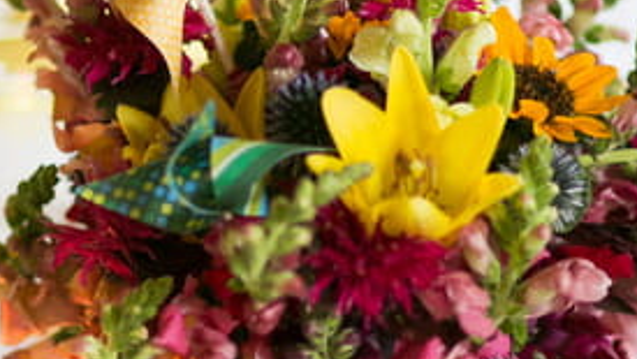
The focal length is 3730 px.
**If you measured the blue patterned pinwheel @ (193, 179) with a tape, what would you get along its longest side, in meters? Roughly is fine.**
0.08 m

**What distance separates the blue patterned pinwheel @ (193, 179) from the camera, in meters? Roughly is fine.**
1.30 m

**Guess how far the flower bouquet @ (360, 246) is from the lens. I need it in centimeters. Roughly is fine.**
129 cm

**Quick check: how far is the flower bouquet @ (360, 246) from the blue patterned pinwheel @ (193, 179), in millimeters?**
63 mm

